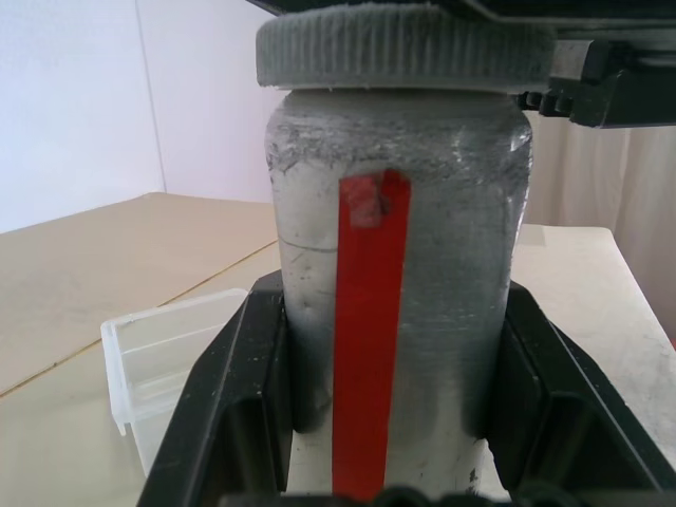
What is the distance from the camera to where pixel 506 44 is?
5.6 cm

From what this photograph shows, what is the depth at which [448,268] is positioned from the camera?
0.198 feet

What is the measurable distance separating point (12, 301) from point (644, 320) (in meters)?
0.573

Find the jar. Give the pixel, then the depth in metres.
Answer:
(391,317), 0.062 metres

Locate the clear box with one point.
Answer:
[168,359]

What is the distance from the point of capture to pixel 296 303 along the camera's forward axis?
0.070 metres

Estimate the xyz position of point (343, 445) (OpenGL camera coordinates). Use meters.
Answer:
(0.000, -0.032, -0.069)

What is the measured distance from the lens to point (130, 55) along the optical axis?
78.4 cm

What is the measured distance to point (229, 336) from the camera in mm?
69

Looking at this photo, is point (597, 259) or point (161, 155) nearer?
point (597, 259)

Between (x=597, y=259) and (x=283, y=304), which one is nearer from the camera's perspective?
(x=283, y=304)

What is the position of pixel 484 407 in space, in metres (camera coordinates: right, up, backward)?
(0.026, -0.028, -0.074)

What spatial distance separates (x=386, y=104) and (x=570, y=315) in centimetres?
36.4

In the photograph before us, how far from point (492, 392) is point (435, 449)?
1.4 cm

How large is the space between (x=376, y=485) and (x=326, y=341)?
0.093ft

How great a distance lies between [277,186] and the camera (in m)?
0.066

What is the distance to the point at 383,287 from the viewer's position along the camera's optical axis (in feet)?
0.198

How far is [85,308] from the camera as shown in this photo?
37.8 cm

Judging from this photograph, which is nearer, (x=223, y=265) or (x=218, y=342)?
(x=218, y=342)
